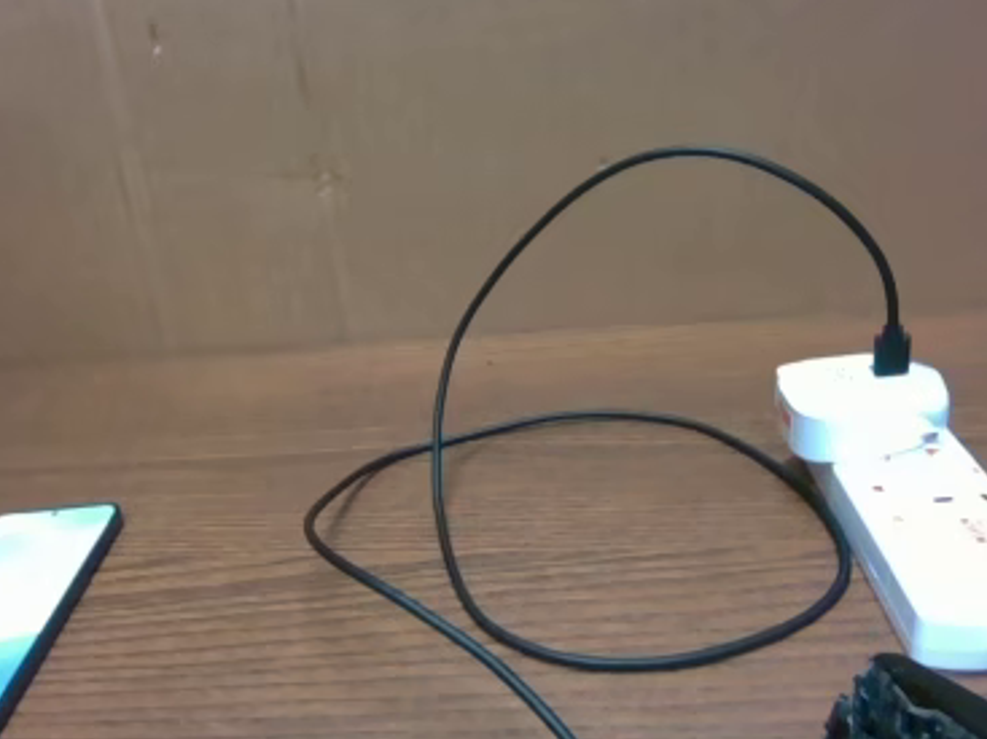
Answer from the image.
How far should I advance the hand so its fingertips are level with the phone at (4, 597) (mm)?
Looks like 256 millimeters.
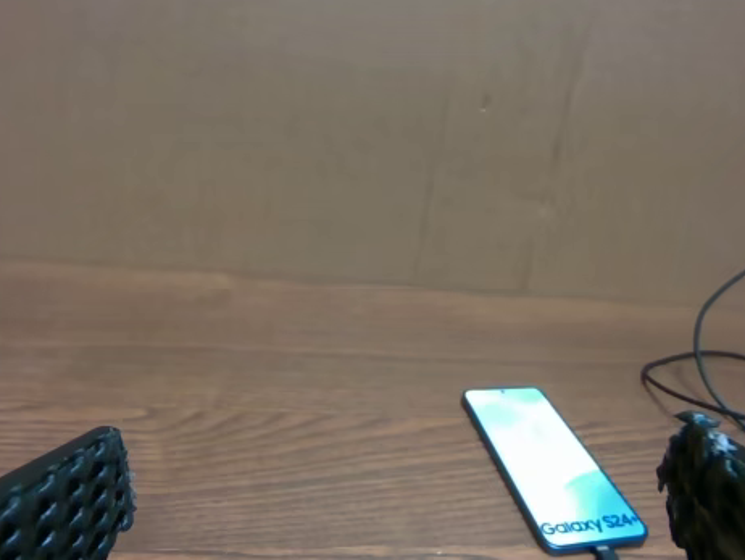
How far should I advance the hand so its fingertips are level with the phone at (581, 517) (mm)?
Looks like 164 millimeters.
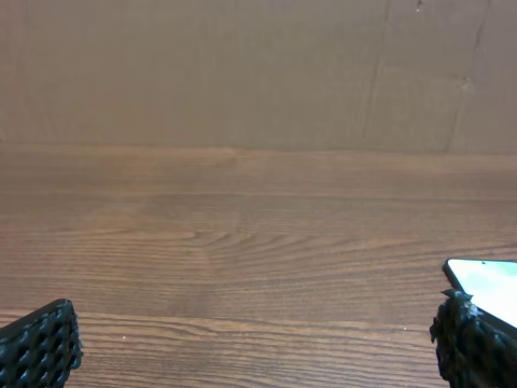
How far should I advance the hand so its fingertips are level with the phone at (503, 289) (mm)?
Looks like 172 millimeters.
